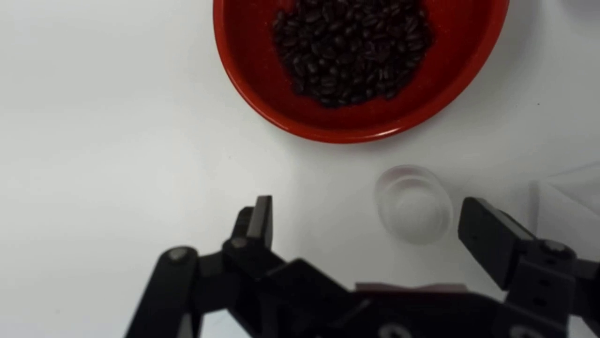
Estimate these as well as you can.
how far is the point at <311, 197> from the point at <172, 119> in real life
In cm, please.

13.0

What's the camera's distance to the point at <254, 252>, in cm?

11.1

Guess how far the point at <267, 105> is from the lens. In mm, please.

204

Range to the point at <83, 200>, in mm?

301

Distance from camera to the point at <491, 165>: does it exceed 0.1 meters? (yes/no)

Yes.

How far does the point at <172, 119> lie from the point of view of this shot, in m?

0.280

